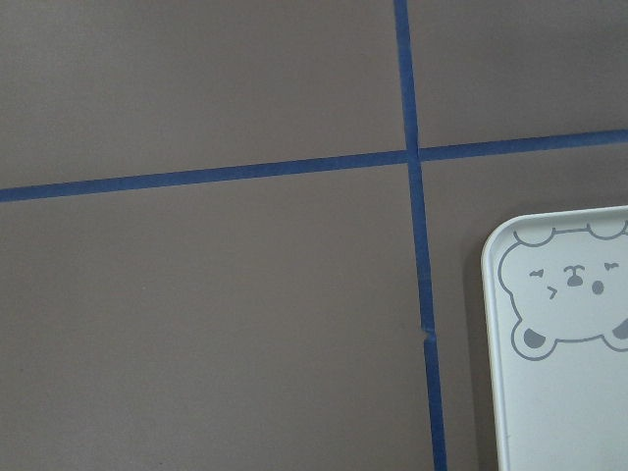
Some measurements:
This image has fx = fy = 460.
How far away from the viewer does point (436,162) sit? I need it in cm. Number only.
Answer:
34
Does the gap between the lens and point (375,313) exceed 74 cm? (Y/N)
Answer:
N
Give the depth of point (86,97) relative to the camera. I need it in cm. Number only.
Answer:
35
